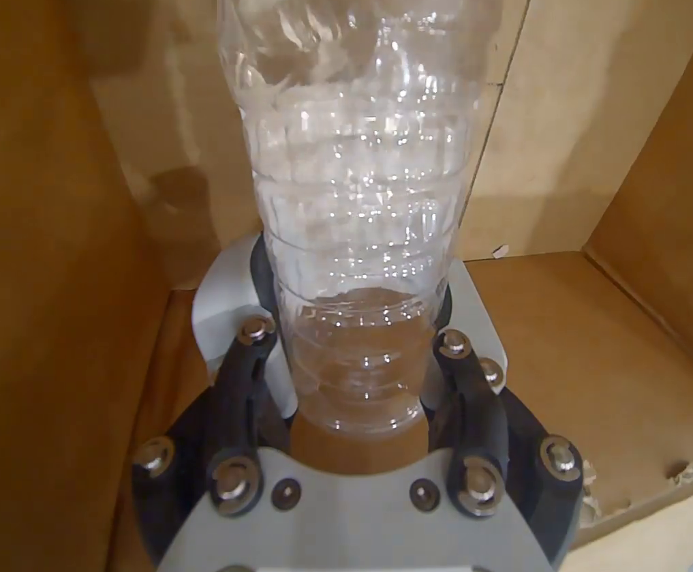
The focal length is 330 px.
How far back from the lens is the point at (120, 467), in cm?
12.7

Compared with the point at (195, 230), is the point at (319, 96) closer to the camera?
Yes.

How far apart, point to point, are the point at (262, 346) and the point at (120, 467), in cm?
9.2

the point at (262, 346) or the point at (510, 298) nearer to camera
point at (262, 346)

